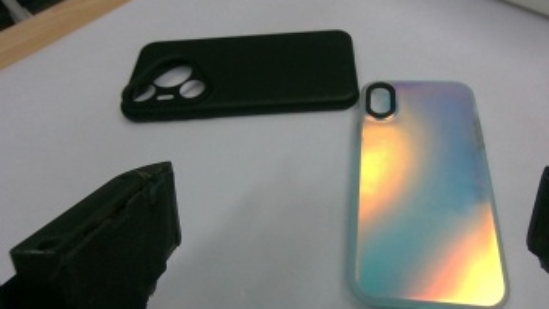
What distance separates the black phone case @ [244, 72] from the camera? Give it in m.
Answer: 0.252 m
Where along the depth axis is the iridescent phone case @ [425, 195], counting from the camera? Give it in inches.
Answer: 7.8 in
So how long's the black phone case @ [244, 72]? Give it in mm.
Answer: 159 mm
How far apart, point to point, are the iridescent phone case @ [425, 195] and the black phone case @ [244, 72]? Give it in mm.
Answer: 150 mm
